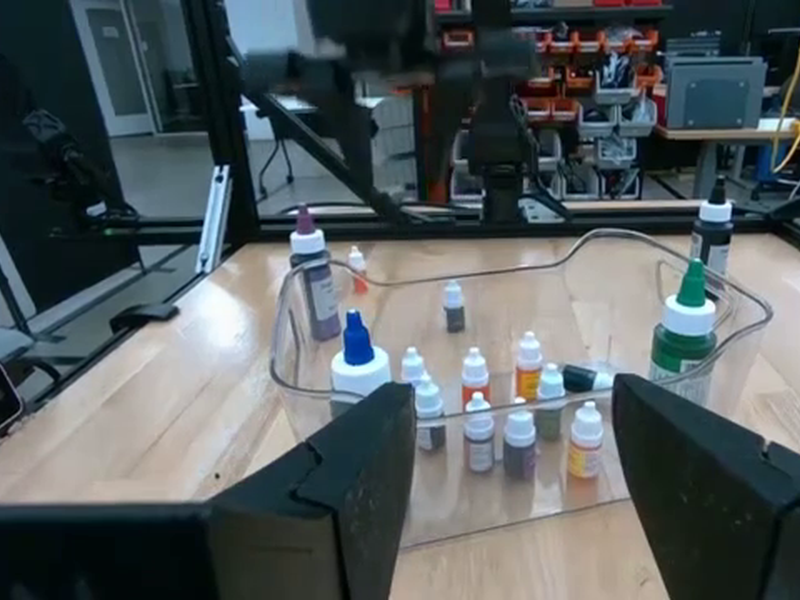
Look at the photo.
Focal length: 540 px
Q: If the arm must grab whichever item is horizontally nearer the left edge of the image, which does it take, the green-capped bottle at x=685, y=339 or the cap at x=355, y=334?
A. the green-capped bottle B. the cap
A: B
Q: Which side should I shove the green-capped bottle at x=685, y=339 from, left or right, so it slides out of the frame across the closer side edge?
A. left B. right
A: A
